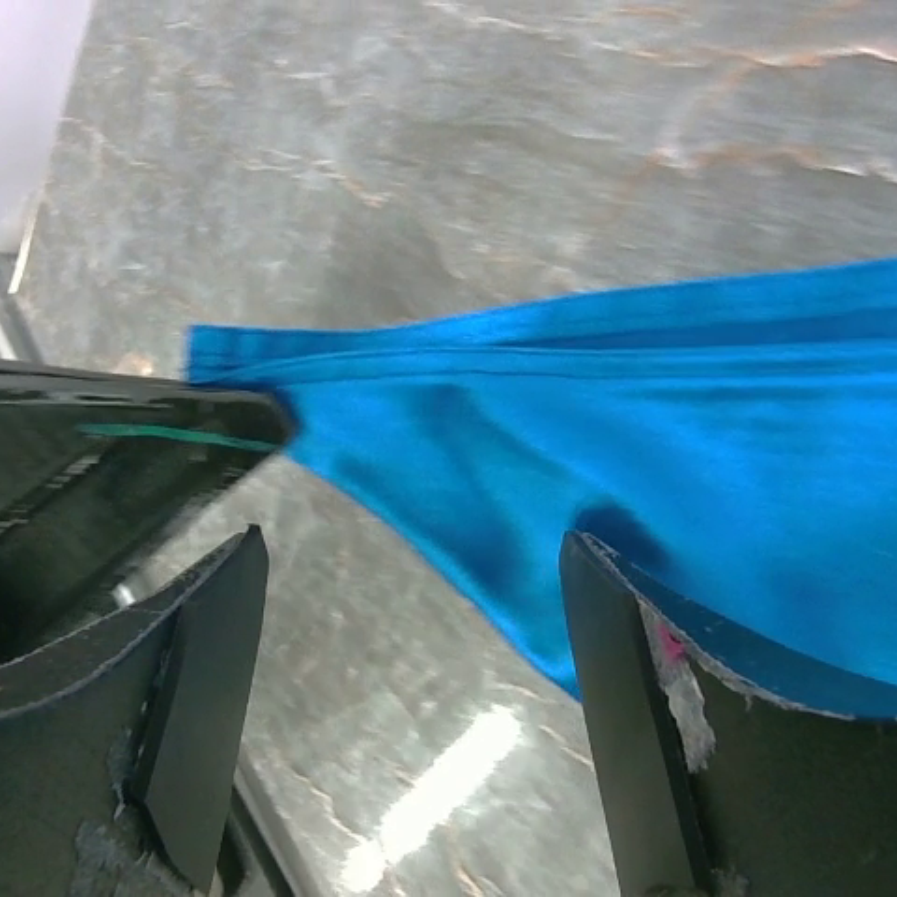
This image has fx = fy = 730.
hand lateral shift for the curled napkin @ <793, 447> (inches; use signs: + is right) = +2.9
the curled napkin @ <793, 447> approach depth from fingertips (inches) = 0.4
